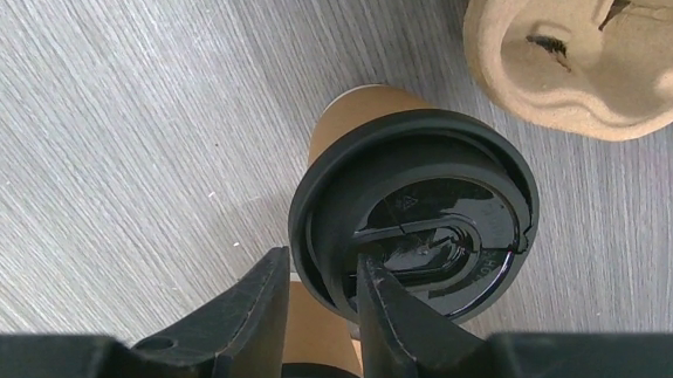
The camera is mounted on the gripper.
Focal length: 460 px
Should the hand be moved left or right to match up with the black lid seen at [425, 191]?
right
How far ahead of the fingertips, in the direction they point, is the black lid seen at [425, 191] (meters)? A rough figure will do.
around 0.01 m
